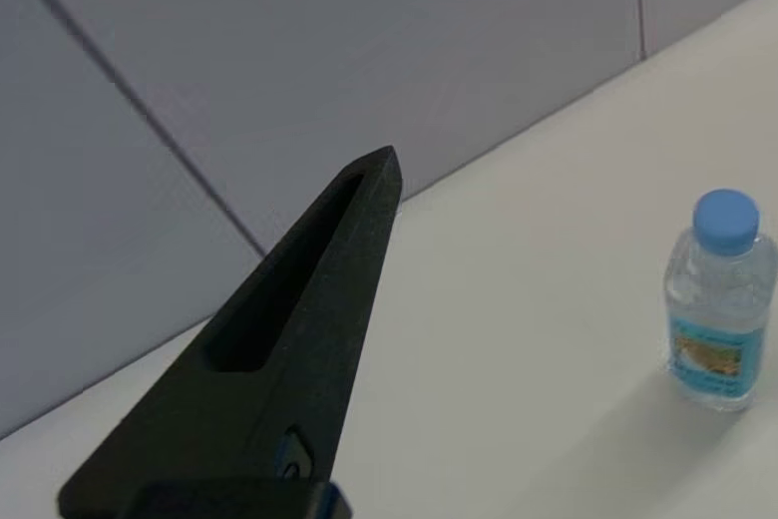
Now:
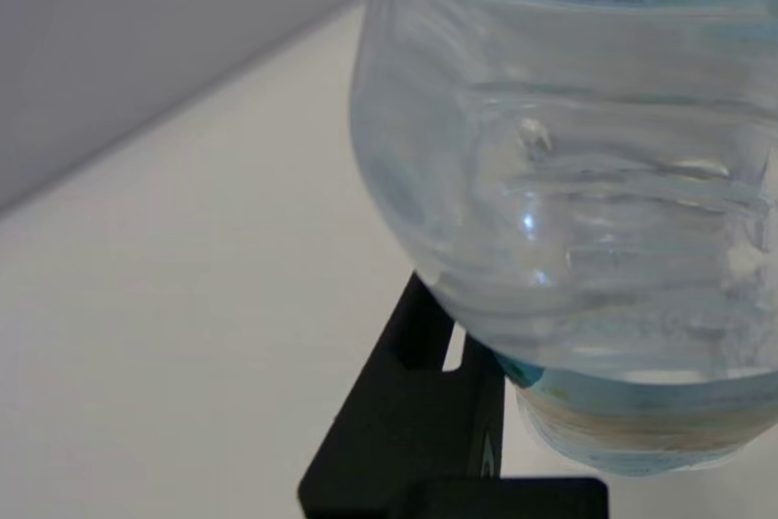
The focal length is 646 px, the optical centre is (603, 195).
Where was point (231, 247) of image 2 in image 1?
[504, 250]
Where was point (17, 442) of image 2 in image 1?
[412, 333]
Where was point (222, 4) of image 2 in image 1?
[498, 113]
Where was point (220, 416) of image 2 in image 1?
[508, 333]
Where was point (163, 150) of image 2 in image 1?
[459, 192]
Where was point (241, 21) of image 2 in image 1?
[505, 121]
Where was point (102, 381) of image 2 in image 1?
[447, 310]
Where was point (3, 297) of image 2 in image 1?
[390, 264]
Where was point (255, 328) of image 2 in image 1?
[521, 293]
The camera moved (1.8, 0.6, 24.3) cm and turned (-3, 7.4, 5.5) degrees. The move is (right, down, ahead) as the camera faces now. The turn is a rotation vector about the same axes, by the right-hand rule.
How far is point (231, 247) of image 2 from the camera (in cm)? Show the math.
Same point in image 1: (504, 250)
Lens distortion: small
With the camera's turn undone = (504, 250) rotated by (3, -7.4, -5.5) degrees = (421, 231)
Parallax in x = 421 − 231 = 190 px
Pixels from centre = 421 − 603 = -182 px
Depth = (focal length × move right − pixels from centre × move ahead) / parallax = (646 × 1.8 − (-182) × 24.3) / 190 = (1162.8 − (-4422.6)) / 190 = 5585.4 / 190 = 29.4 cm
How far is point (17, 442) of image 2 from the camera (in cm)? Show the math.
Same point in image 1: (412, 333)
Lens distortion: small
With the camera's turn undone = (412, 333) rotated by (3, -7.4, -5.5) degrees = (333, 326)
Parallax in x = 333 − 17 = 316 px
Pixels from centre = 333 − 603 = -270 px
Depth = (focal length × move right − pixels from centre × move ahead) / parallax = (646 × 1.8 − (-270) × 24.3) / 316 = (1162.8 − (-6561)) / 316 = 7723.8 / 316 = 24.4 cm
